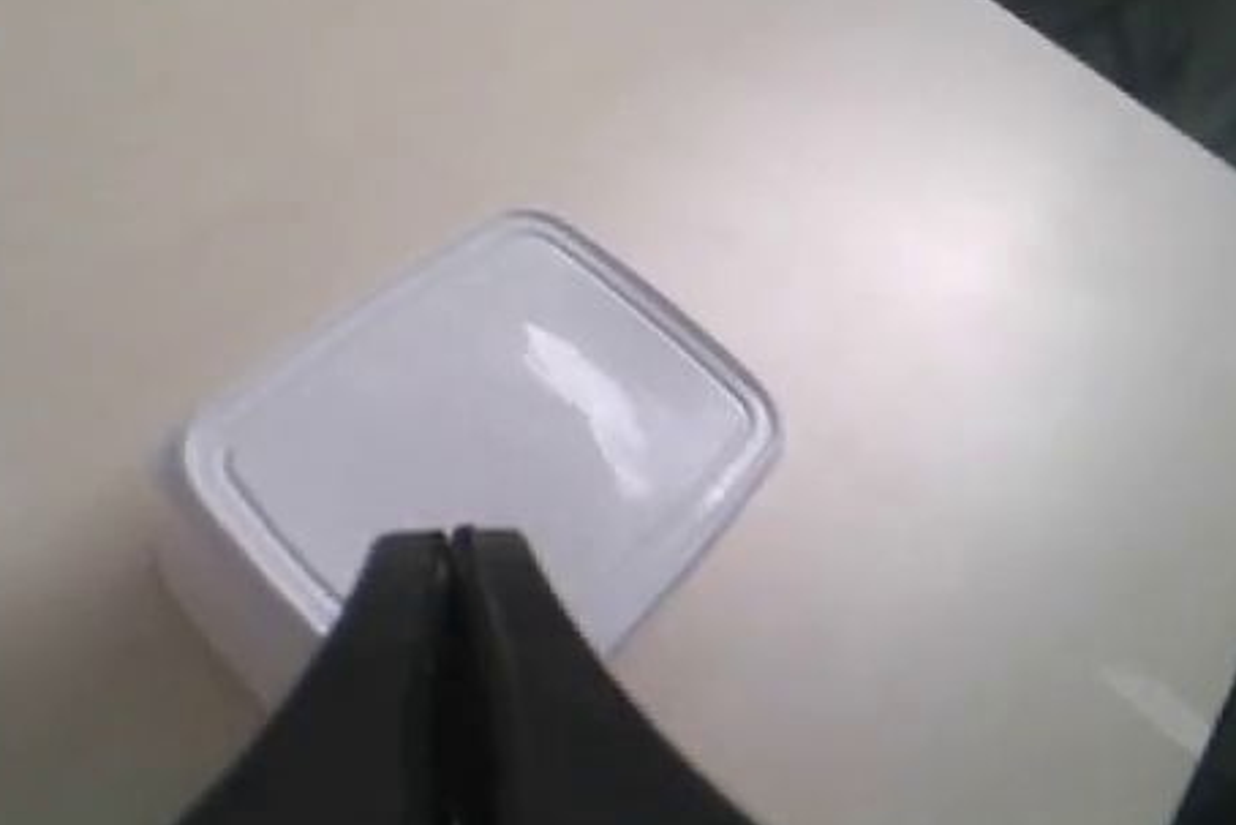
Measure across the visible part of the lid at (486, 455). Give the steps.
Real span: about 12.7 cm
Endpoints: (344, 313), (644, 613)
Span in pixels = sqrt((644 - 344)^2 + (613 - 313)^2) = 424 px
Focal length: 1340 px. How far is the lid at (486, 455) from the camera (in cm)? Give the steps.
Distance from the camera = focal length * real span / span in pixels = 1340 * 12.7 / 424 = 40.1 cm
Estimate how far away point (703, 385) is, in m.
0.447
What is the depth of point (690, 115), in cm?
65.4
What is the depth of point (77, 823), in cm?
36.0
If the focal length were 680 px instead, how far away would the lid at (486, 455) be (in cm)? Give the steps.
Distance from the camera = focal length * real span / span in pixels = 680 * 12.7 / 424 = 20.4 cm
